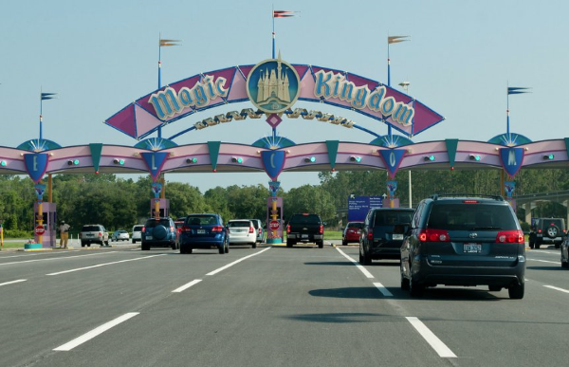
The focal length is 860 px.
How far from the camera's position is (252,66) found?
56719 mm

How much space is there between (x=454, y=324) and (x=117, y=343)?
4567 millimetres

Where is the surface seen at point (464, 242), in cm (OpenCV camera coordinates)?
(317, 104, 1515)

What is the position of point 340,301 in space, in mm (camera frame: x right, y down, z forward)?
(960, 2000, 14625)

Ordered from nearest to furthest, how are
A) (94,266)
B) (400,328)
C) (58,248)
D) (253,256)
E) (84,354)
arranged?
(84,354)
(400,328)
(94,266)
(253,256)
(58,248)

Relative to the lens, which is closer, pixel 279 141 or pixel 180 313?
pixel 180 313

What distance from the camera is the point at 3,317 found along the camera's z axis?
12.0 meters

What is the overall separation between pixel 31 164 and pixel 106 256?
22.8 meters

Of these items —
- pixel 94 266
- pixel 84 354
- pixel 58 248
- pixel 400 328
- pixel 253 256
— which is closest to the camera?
pixel 84 354

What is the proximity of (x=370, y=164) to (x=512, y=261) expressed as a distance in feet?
136

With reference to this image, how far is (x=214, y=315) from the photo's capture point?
12.3 meters

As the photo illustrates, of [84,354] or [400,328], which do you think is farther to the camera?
[400,328]

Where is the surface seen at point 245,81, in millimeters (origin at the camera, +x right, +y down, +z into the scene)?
(-2609, -6791, 57000)

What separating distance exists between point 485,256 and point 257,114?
1655 inches

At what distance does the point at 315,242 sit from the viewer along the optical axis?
162 ft

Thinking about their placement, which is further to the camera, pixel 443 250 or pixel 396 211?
pixel 396 211

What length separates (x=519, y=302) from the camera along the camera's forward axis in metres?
14.8

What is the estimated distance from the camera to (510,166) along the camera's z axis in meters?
56.0

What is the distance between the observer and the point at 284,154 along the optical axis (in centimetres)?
5603

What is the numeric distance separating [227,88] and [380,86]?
1044 cm

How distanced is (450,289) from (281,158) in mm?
38630

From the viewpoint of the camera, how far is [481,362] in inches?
333

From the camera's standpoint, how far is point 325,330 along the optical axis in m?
10.8
